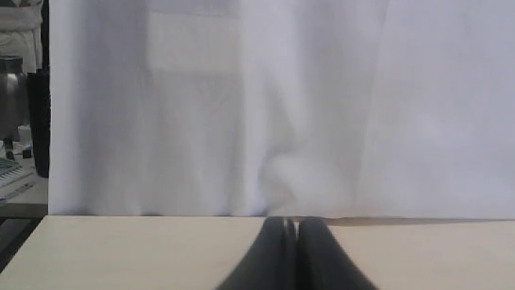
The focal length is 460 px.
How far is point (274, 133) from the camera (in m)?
0.633
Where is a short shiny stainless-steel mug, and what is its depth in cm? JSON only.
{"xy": [13, 79], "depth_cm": 83.6}
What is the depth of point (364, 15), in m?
0.599
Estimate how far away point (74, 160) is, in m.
0.609
